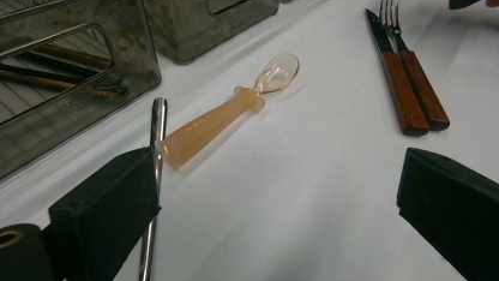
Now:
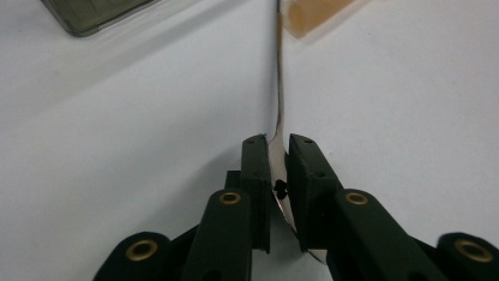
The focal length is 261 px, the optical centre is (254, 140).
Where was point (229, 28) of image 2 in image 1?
hidden
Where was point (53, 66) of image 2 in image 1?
out of view
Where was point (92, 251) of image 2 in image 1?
out of view
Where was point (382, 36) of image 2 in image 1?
[261, 152]
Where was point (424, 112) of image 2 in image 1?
[308, 227]
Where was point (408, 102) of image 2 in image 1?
[291, 219]
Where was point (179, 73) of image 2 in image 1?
hidden
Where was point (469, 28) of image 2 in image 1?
[340, 130]
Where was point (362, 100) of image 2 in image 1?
[244, 227]
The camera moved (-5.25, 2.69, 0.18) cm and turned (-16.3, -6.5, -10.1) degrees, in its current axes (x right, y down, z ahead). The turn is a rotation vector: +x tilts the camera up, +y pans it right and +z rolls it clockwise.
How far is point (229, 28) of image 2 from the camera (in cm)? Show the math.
In image 1: hidden, so can't triangulate
Estimated depth: about 15.3 cm
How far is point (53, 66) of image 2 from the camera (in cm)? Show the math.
In image 1: out of view, so can't triangulate
Estimated depth: about 13.6 cm
